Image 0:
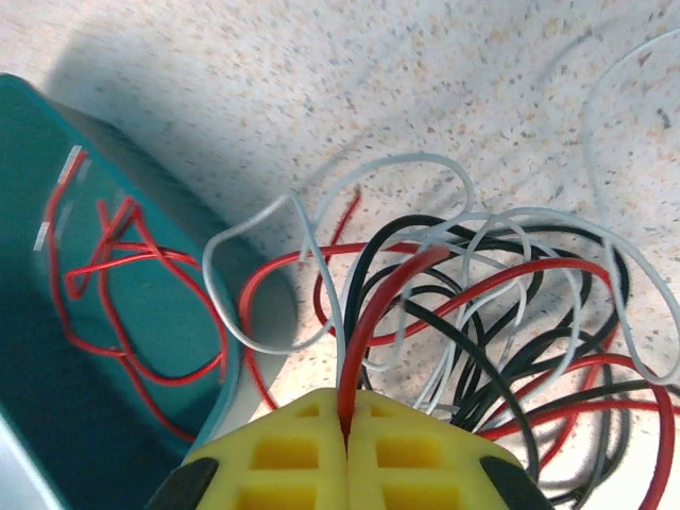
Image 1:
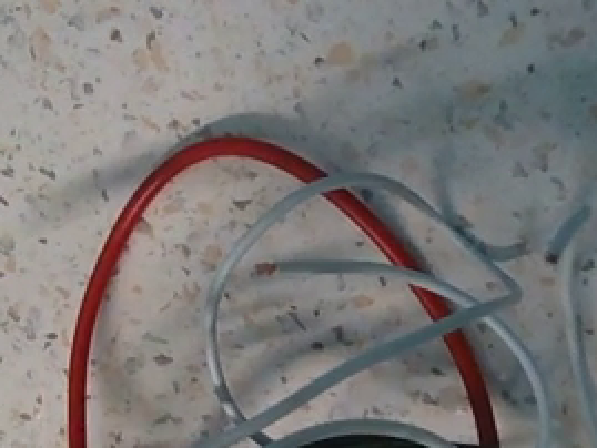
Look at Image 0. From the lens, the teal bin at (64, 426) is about 23.9 cm away.
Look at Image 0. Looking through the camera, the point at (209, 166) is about 24.6 cm away.
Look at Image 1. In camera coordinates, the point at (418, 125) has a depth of 13.6 cm.
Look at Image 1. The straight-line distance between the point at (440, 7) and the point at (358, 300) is 4.8 cm.
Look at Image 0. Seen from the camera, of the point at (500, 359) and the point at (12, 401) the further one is the point at (12, 401).
